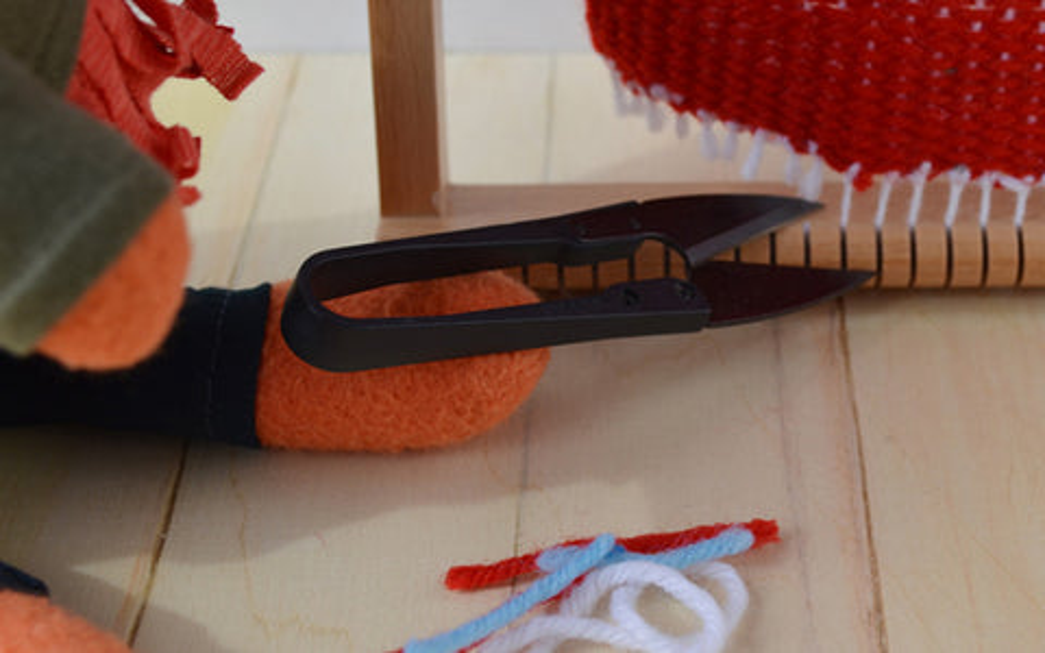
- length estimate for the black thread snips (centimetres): 10.1
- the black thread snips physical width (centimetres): 2.1
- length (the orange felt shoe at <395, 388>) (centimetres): 5.1
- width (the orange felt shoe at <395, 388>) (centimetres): 2.8
